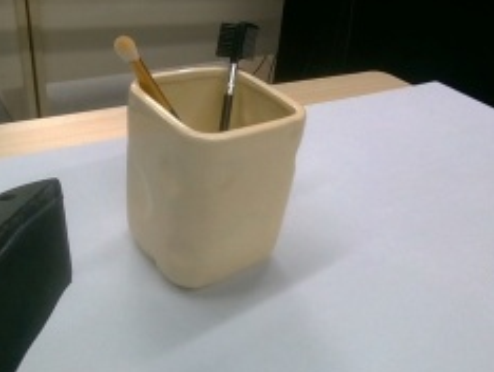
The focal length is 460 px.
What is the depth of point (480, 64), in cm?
119.4
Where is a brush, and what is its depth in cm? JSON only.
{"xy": [127, 53], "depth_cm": 24.9}
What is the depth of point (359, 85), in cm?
68.3
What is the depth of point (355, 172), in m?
0.427
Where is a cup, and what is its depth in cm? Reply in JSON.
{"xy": [210, 176], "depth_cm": 22.9}
